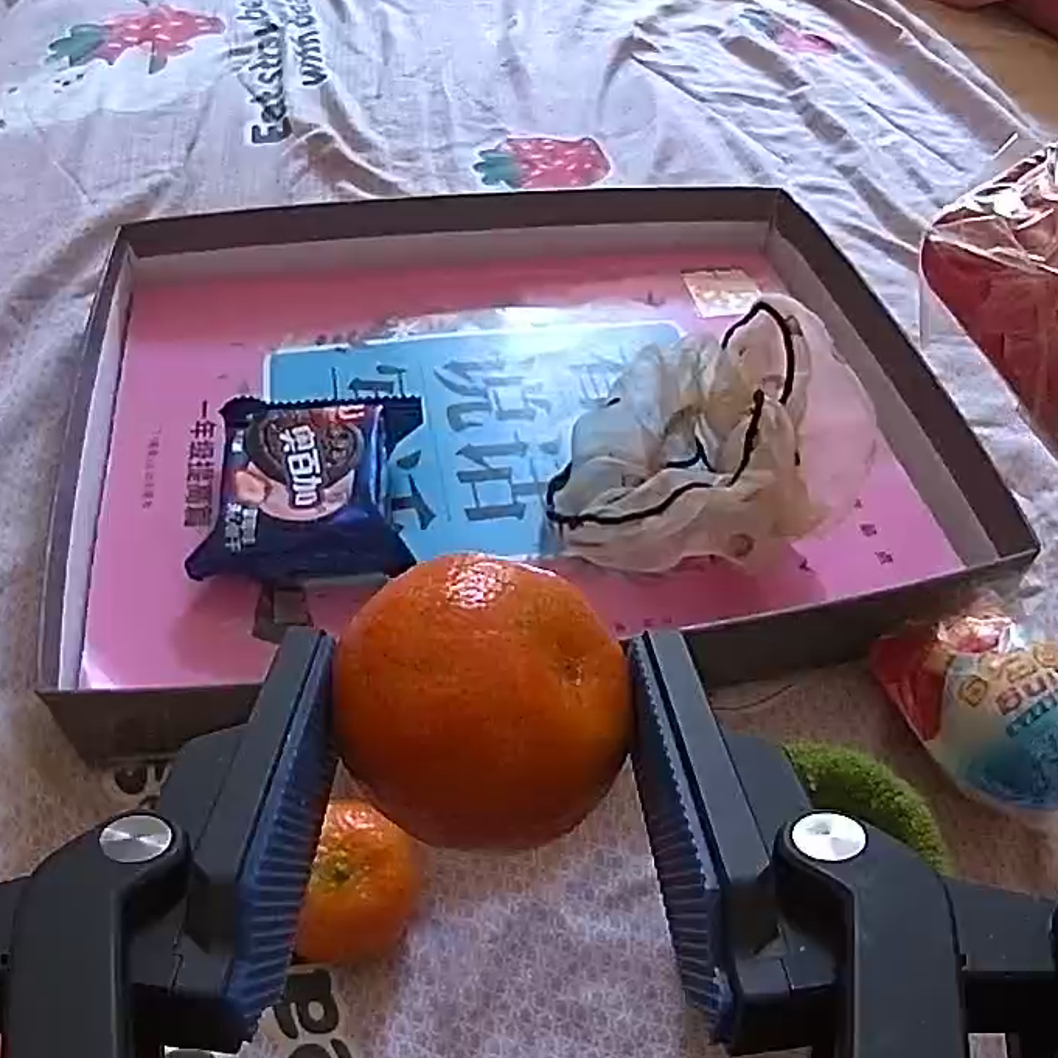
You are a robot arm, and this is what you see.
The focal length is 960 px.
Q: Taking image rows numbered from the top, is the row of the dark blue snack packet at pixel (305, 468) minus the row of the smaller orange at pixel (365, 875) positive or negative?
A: negative
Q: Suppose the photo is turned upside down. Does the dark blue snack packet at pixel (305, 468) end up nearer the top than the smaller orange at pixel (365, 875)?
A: no
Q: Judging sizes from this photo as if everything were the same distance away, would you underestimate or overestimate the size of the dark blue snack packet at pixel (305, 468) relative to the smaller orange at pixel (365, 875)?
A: underestimate
